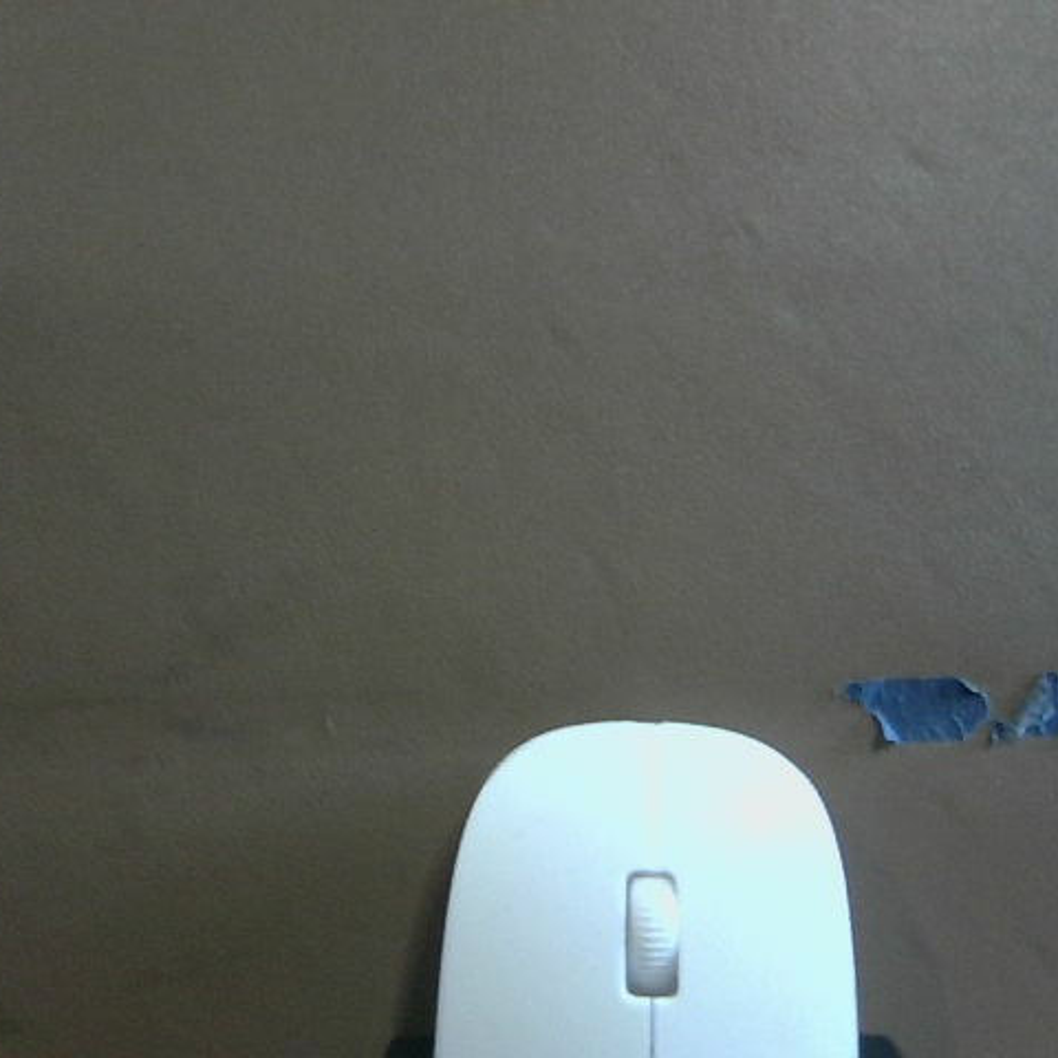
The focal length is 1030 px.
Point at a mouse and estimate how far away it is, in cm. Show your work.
Position in the image: (649, 918)
Edges: (450, 889), (845, 889)
Span in the image = 845 - 450 = 395 px
True span ≈ 5.3 cm
Distance from the camera = focal length × true span / span in the image = 1030 × 5.3 / 395 = 13.8 cm
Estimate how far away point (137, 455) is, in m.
0.165
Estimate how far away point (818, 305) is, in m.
0.167
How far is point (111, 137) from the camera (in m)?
0.171
